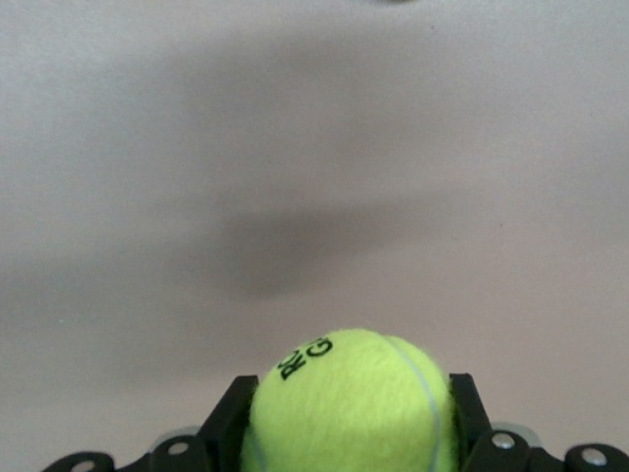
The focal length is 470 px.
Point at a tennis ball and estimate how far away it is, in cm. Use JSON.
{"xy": [348, 416], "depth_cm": 11.4}
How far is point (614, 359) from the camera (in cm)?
37.3
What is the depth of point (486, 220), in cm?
32.5
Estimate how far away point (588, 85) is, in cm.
28.5
